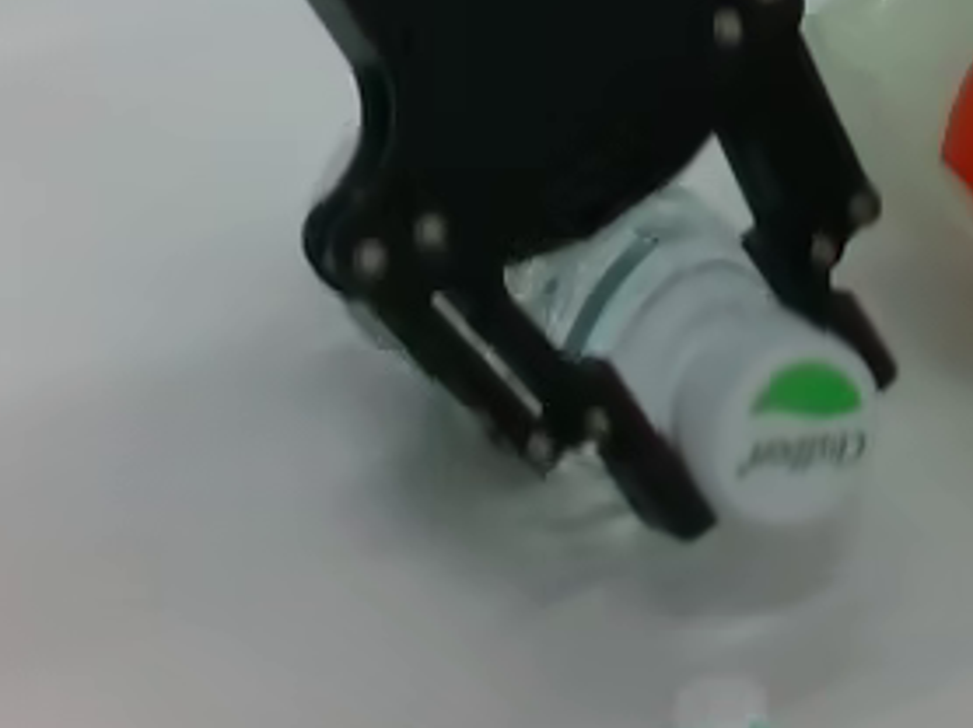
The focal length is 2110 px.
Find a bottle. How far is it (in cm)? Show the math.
Position in the image: (764, 404)
Endpoints: (648, 419), (775, 299)
Size in pixels = √((775 - 648)² + (419 - 299)²) = 175 px
Physical size ≈ 3.0 cm
Depth = focal length × physical size / size in pixels = 2110 × 3.0 / 175 = 36.2 cm
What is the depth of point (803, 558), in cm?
39.1
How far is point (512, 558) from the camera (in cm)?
40.0
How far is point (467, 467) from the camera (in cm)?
43.4
